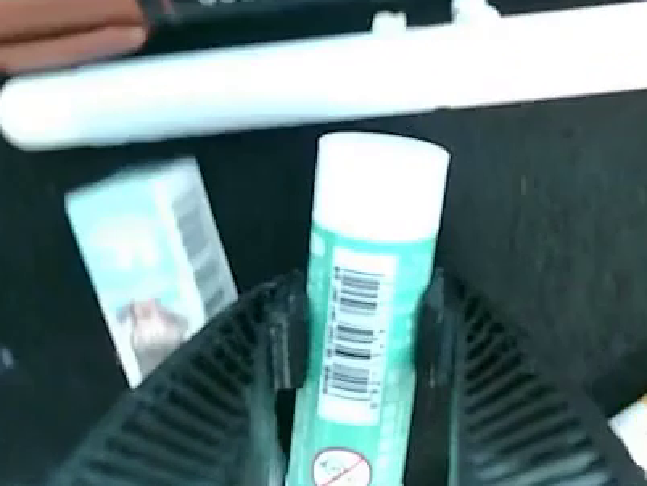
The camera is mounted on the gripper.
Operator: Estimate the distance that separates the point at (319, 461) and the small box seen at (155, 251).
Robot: 46 millimetres
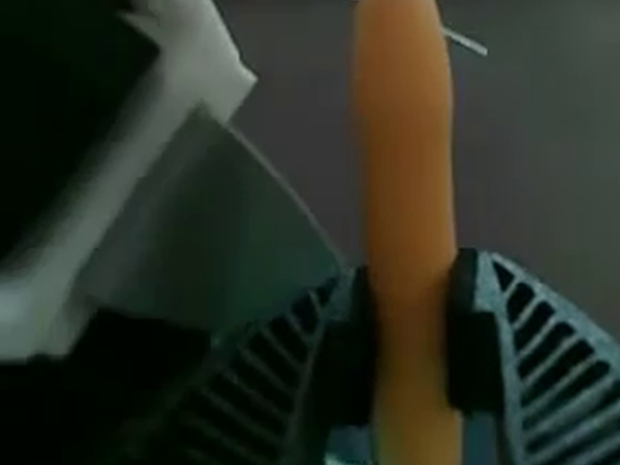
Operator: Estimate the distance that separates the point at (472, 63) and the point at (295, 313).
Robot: 406 millimetres
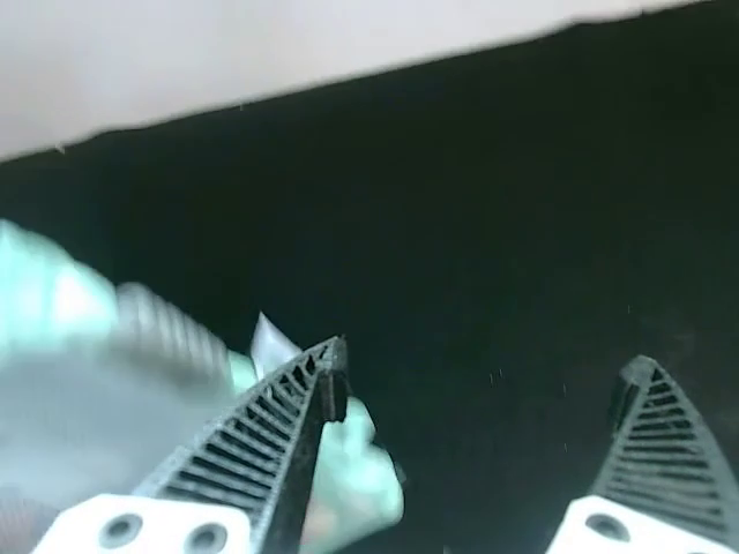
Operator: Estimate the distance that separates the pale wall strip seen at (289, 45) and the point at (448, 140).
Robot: 148 millimetres
